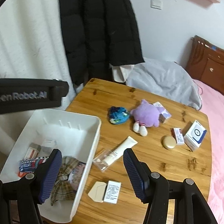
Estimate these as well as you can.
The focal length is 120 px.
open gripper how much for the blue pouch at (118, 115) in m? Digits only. 0.080
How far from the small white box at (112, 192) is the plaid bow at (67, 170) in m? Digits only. 0.140
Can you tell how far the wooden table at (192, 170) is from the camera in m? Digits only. 0.302
